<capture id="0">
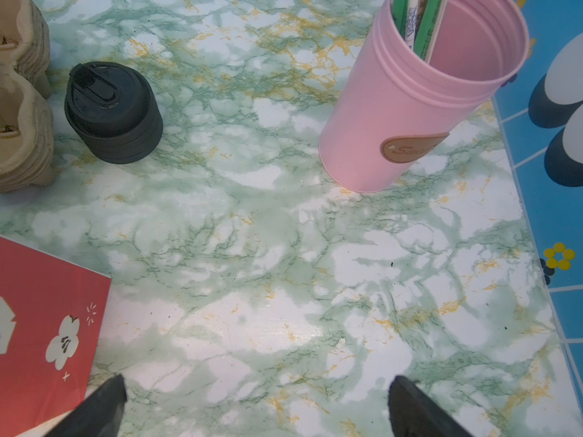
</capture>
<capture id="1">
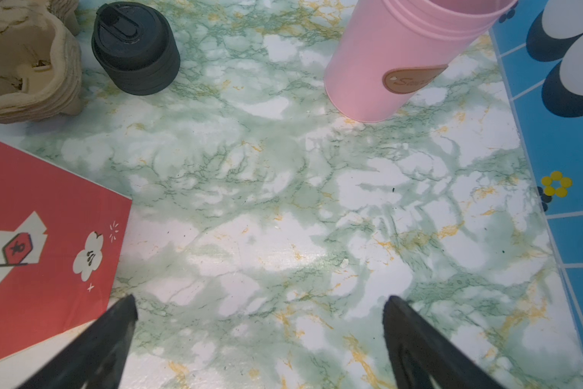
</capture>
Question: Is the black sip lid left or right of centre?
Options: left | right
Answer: left

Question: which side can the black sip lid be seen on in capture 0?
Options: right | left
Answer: left

